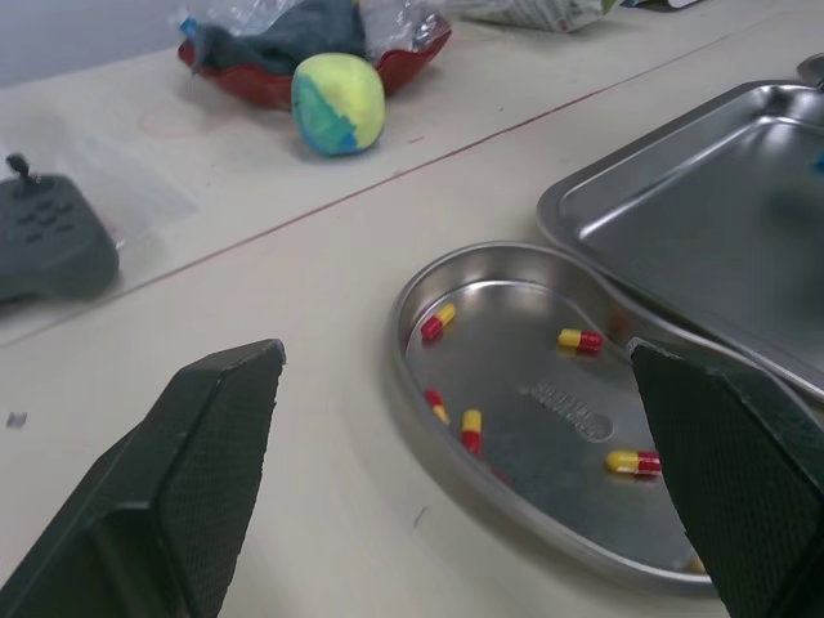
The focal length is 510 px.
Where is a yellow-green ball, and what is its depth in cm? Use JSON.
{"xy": [339, 104], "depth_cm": 33.6}
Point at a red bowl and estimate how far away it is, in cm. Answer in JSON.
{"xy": [278, 88], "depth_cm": 39.2}
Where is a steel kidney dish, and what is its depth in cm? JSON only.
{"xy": [402, 323], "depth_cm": 22.5}
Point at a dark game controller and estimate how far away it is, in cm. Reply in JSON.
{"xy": [45, 238], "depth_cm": 24.3}
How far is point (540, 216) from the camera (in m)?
0.27
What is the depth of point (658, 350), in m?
0.09
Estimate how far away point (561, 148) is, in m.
0.37
